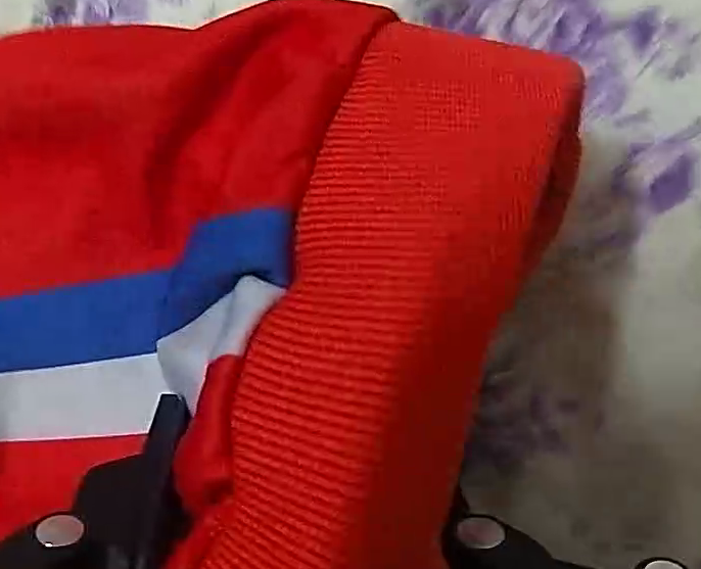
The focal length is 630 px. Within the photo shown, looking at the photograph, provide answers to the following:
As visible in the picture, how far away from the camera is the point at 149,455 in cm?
9.1

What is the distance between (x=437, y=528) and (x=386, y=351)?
0.081 feet

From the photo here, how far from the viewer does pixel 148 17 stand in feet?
0.652

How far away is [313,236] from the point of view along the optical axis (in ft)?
0.297

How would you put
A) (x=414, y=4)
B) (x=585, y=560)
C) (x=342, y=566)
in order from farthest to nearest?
(x=414, y=4) → (x=585, y=560) → (x=342, y=566)

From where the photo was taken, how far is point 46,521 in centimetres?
7.6

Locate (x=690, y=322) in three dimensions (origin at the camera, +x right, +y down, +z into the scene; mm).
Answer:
(77, 9, 128)

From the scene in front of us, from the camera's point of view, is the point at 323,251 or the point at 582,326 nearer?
the point at 323,251

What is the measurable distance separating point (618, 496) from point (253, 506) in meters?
0.087

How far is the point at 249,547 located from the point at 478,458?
73mm

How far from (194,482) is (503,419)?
0.076 m

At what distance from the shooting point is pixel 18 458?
13.9 cm

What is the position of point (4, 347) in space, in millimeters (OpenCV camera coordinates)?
(-89, 17, 145)

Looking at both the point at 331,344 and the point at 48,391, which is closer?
the point at 331,344

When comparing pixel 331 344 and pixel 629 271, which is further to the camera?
pixel 629 271

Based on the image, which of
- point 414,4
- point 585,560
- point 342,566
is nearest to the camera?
point 342,566

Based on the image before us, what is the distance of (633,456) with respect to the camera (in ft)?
0.412

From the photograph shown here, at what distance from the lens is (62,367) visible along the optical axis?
5.48 inches

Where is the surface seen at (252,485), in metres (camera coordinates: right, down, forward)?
(-0.012, 0.027, 0.080)

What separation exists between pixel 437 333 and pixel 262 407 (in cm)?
2.6

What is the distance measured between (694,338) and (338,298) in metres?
0.090

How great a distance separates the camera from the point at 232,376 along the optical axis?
3.51 inches

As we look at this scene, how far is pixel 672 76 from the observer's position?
0.459 ft
